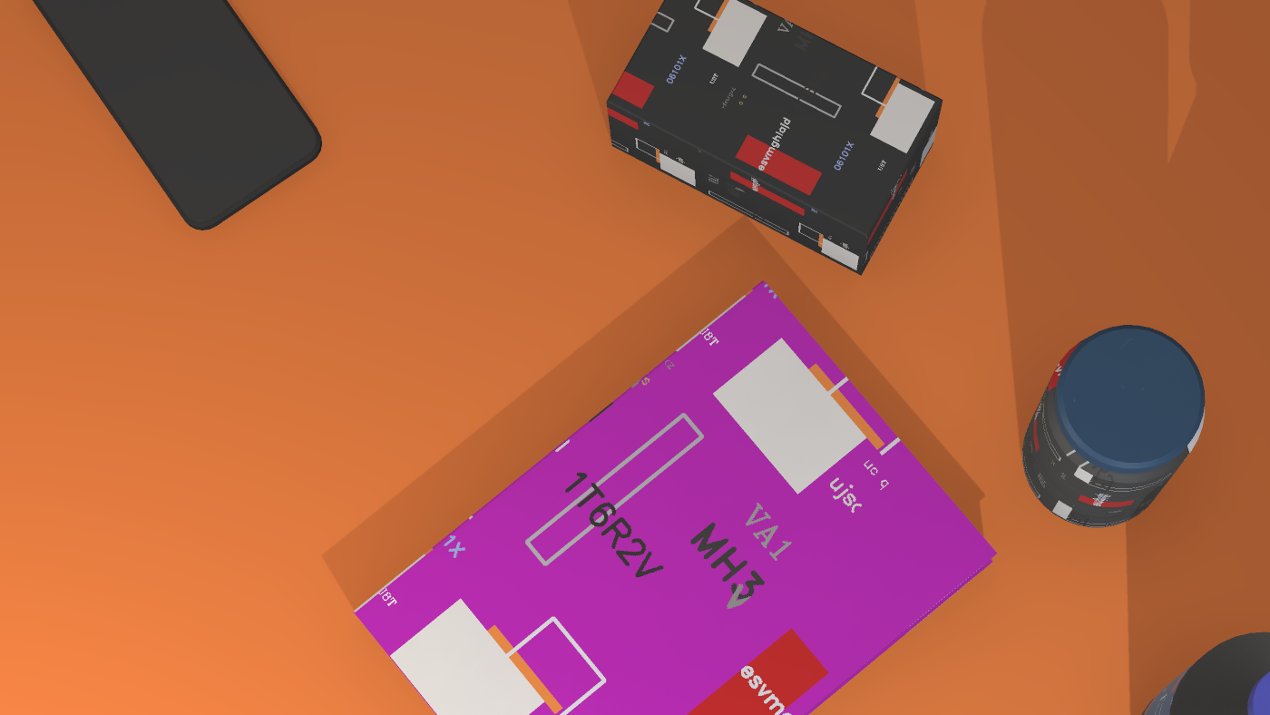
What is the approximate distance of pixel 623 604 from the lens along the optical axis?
138.6cm

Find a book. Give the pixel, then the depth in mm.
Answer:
(688, 547), 1391 mm

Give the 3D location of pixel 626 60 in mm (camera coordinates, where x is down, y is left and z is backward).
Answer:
(-133, 4, -1462)

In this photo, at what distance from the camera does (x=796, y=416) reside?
1401 millimetres

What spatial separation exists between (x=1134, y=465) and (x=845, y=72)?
0.727 ft

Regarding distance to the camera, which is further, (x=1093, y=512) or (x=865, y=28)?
(x=865, y=28)

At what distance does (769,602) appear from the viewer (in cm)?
138.5

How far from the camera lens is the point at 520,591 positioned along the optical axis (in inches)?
54.67

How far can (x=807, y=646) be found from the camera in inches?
54.34

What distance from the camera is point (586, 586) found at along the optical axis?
54.66 inches

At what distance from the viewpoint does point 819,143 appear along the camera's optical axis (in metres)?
1.379

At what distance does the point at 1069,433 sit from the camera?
1.284 m

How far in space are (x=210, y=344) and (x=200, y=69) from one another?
0.124 meters

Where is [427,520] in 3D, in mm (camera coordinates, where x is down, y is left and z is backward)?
(71, 90, -1421)

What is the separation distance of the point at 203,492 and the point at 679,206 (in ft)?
0.801

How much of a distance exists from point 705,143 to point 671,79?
3.2 cm
